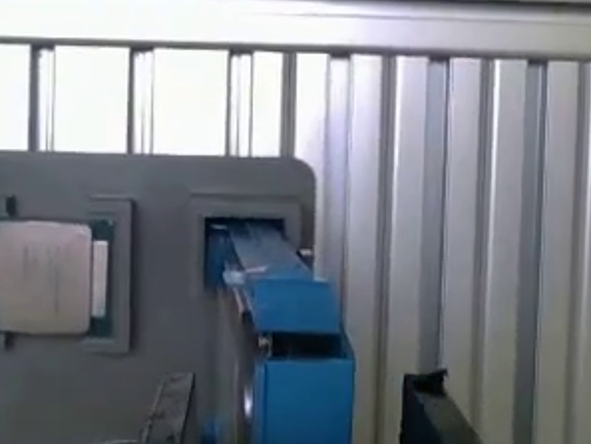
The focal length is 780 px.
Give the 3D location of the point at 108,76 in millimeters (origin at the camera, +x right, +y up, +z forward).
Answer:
(-74, 58, 302)

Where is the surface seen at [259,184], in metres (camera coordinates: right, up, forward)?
(-0.014, 0.015, 0.303)

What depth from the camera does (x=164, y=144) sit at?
0.306 meters

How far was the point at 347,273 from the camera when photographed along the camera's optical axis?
320 millimetres

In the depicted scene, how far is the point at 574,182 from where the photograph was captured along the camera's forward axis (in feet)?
1.065

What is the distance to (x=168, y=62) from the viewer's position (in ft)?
0.995

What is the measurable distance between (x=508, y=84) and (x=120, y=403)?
0.200 m

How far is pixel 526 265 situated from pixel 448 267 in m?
0.033

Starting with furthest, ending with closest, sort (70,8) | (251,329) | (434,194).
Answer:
(434,194) > (70,8) > (251,329)

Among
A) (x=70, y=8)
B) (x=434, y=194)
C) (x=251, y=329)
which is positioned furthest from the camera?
(x=434, y=194)

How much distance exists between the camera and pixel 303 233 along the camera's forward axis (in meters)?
0.310

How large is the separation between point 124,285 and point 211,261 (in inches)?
1.35

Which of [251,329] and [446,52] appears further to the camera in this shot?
[446,52]

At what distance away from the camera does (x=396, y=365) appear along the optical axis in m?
0.325

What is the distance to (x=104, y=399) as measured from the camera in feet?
1.009

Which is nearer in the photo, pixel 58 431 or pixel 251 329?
pixel 251 329

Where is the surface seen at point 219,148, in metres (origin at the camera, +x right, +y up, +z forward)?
(-0.030, 0.030, 0.308)

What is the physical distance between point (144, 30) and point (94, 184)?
0.064 m

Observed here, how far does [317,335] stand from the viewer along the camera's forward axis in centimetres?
16.4

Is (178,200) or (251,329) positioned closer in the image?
(251,329)

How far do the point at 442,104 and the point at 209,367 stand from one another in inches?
5.51

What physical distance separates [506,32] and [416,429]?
0.223m

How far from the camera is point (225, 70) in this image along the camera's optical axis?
1.004 feet
